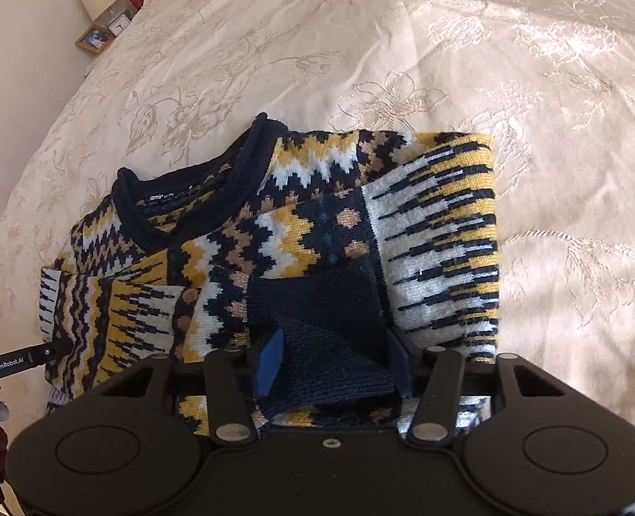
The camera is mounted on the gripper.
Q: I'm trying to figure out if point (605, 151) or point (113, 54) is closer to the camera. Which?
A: point (605, 151)
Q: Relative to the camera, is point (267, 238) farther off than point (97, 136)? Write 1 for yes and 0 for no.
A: 0
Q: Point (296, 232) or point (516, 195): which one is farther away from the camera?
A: point (296, 232)
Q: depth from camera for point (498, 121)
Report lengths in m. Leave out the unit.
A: 0.154
